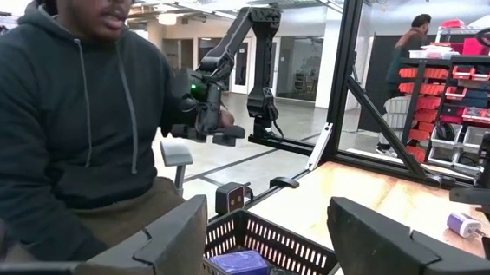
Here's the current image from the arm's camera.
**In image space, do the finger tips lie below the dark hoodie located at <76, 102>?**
Yes.

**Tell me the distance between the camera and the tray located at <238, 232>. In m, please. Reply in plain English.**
About 0.388 meters from the camera.

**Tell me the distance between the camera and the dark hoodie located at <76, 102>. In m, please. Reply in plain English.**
About 0.432 meters from the camera.

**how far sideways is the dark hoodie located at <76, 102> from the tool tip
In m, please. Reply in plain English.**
Maybe 0.261 meters to the left.

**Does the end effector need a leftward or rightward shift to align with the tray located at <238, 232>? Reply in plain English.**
Easy: left.

